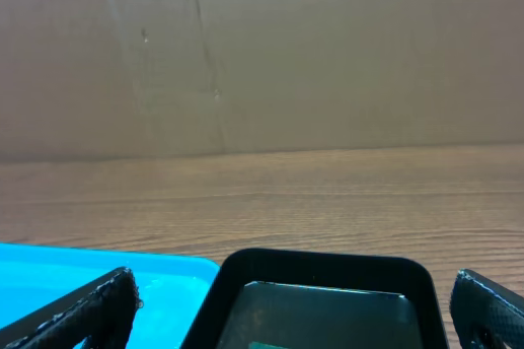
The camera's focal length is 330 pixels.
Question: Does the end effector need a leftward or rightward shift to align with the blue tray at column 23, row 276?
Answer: left

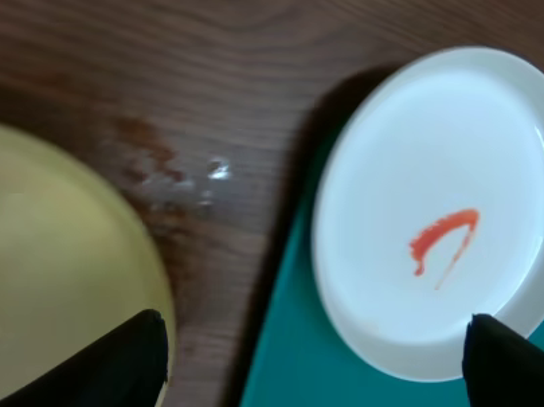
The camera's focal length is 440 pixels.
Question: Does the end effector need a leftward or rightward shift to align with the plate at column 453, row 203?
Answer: right

